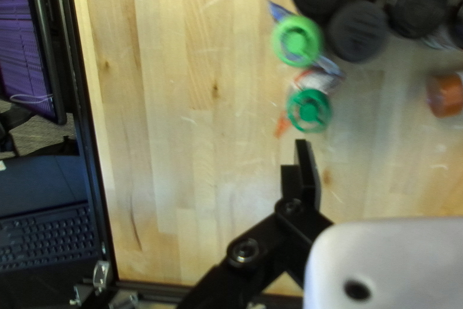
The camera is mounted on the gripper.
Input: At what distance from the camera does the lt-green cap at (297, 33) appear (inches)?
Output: The camera is 7.7in from the lt-green cap at (297, 33).
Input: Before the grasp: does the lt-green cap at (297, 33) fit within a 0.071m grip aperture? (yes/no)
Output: yes
